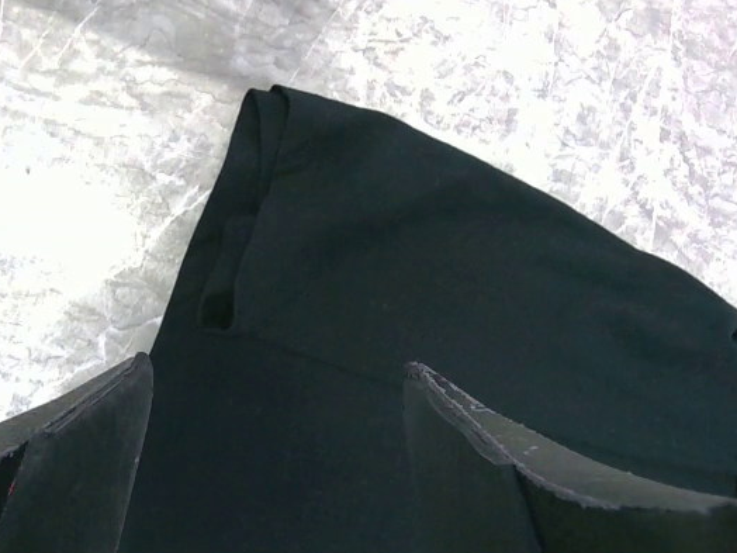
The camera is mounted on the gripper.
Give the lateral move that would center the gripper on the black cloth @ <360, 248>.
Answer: Right 0.037 m
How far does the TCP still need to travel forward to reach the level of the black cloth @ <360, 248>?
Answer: 0.128 m
